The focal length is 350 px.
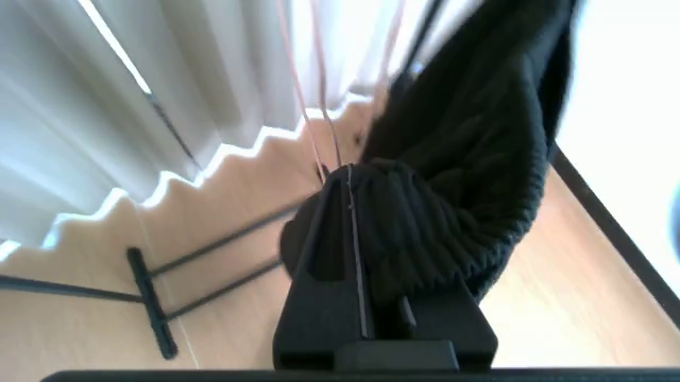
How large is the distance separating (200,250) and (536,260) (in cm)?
131.7

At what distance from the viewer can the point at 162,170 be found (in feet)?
4.195

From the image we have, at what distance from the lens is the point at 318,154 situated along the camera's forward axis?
1.468 m

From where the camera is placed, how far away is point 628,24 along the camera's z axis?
3.702 feet

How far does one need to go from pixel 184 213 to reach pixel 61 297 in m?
0.478

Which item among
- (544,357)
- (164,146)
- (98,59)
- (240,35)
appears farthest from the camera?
(544,357)

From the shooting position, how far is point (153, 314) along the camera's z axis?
3.848 ft

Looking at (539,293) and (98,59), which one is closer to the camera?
(98,59)

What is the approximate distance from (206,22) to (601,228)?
1.692 metres

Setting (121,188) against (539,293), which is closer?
(121,188)

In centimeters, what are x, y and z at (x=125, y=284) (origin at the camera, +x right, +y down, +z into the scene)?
(-73.7, 33.3, 120.9)

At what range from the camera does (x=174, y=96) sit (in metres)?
0.942

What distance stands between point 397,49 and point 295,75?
44.9cm

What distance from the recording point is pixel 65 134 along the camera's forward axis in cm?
86.1

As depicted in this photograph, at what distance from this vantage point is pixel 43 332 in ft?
3.754

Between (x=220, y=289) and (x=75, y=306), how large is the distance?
48.1cm

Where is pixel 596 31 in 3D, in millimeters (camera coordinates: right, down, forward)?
(901, -551, 1215)

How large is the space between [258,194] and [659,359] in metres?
1.657

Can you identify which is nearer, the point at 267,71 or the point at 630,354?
the point at 267,71

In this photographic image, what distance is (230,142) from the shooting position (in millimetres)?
1361

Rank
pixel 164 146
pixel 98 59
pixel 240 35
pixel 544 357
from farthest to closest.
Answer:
pixel 544 357, pixel 164 146, pixel 240 35, pixel 98 59

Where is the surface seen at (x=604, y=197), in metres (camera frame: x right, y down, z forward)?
(1.116, 0.036, 1.459)

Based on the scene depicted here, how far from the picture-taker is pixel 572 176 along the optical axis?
153.1 centimetres
